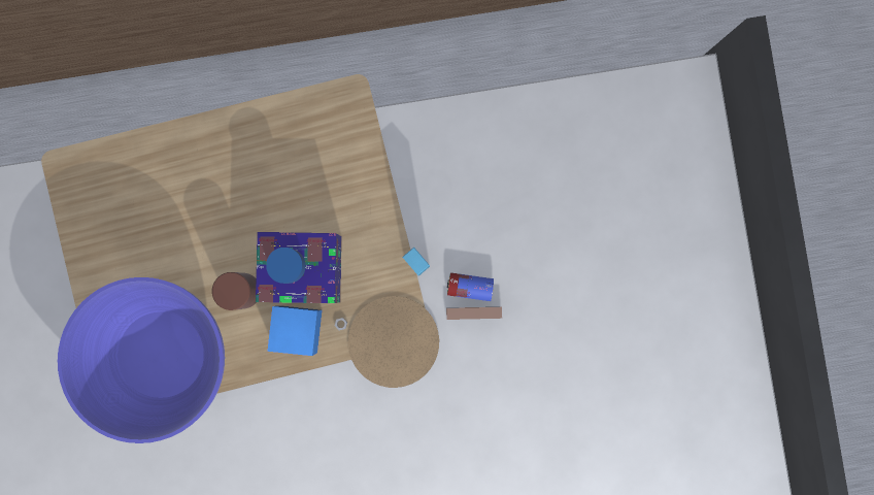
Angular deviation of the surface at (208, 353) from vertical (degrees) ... 37
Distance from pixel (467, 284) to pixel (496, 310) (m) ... 0.04
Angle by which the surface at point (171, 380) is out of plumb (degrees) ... 90
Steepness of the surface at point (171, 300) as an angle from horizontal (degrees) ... 58
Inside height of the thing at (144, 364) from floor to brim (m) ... 0.08
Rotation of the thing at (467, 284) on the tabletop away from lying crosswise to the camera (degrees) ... 8
